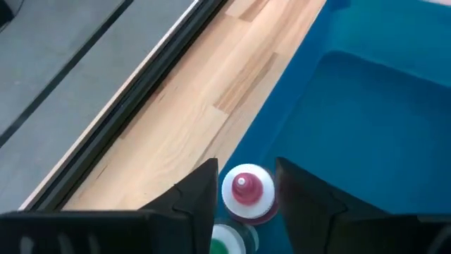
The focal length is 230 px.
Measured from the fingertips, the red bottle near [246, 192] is 1.1 cm away.
